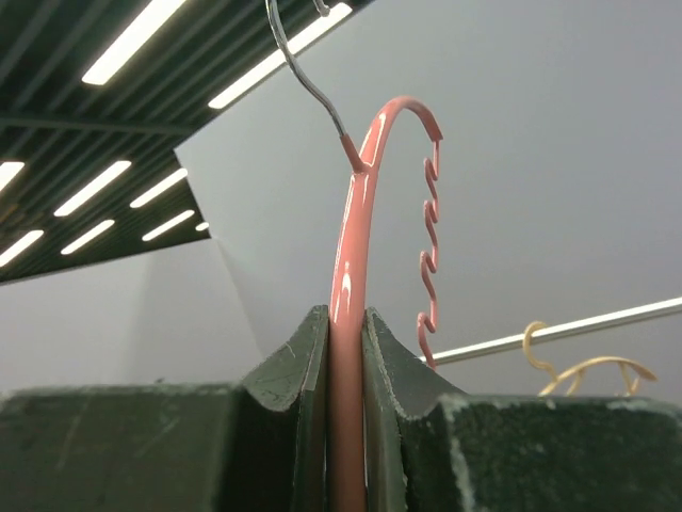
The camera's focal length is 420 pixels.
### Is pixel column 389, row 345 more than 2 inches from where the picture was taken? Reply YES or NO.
YES.

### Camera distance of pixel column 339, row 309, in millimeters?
About 127 millimeters.

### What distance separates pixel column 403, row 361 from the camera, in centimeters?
About 9 centimeters.

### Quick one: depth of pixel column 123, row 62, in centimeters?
About 245 centimeters.

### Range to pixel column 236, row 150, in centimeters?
About 105 centimeters.

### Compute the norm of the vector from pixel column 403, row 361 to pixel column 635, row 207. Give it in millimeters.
About 755 millimeters.

